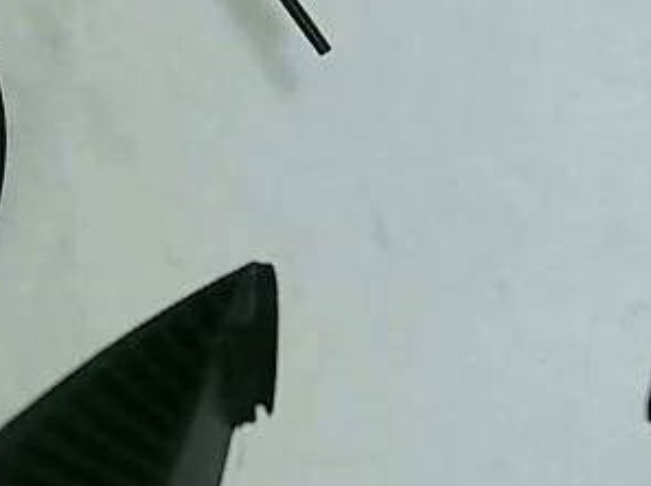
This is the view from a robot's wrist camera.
### how far away is pixel (522, 130) from the camera in this shot
~30.3 cm

### Estimate how far from the lens pixel (272, 230) is.
~29.3 cm

### Next, the distance between pixel (299, 121) and pixel (378, 307).
~6.1 cm

### Give me the direct distance from pixel (647, 3) to pixel (40, 204).
~19.3 cm

### From the camera, how far is pixel (40, 204)?
~28.1 cm

### Please report the distance between the lens and pixel (647, 3).
~30.6 cm

### In the actual world, pixel (314, 338) is how far from pixel (522, 130)?
~8.9 cm

